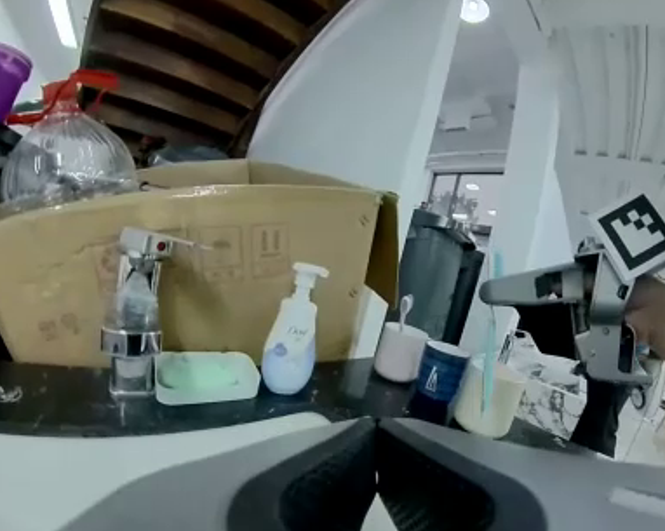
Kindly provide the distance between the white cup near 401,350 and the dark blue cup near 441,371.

8.7 cm

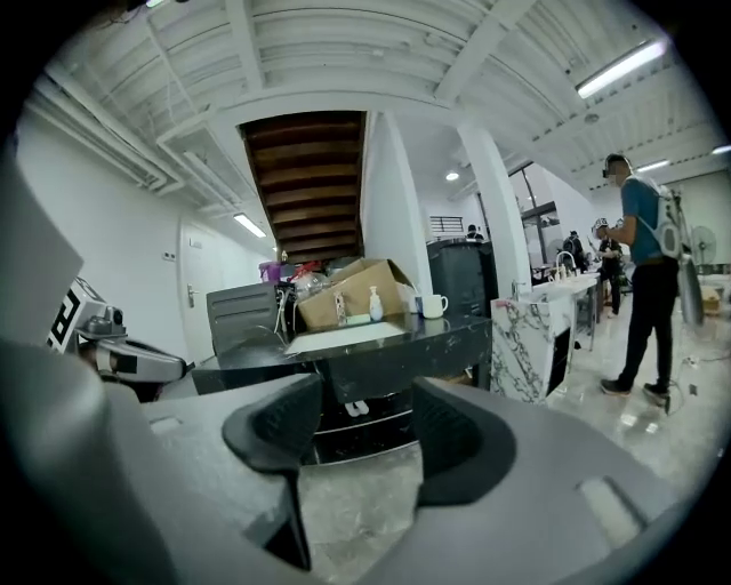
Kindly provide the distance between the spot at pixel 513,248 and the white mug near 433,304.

113.0 cm

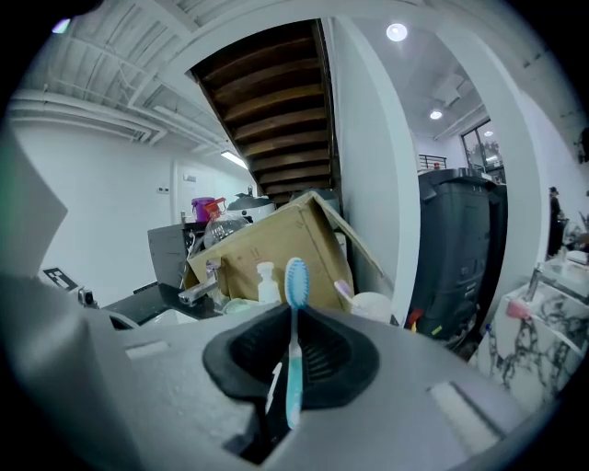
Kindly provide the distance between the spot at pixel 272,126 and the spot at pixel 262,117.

18.1 cm

